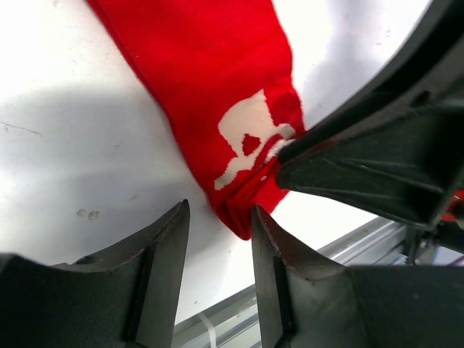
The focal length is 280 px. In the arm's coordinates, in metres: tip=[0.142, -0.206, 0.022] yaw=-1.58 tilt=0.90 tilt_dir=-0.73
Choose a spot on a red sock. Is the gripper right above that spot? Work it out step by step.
Red sock: at (212, 59)
Spot straight below the gripper: (206, 203)
Gap right in the picture ≈ 0.002 m
Gap up in the picture ≈ 0.075 m
Picture right, in the arm's axes = (cos(yaw), sin(yaw)) = (cos(-1.58), sin(-1.58)) = (-0.009, -1.000)
Picture up, in the arm's axes = (-sin(yaw), cos(yaw)) = (1.000, -0.009)
Move = gap right × picture right + gap up × picture up = 0.002 × (-0.009, -1.000) + 0.075 × (1.000, -0.009) = (0.075, -0.003) m
Target = tip + move = (0.142, -0.206) + (0.075, -0.003) = (0.217, -0.209) m
Distance to move = √(0.075² + (-0.003)²) = 0.075 m
Lined up (within 0.02 m)? 0.075 ≥ 0.02, so no
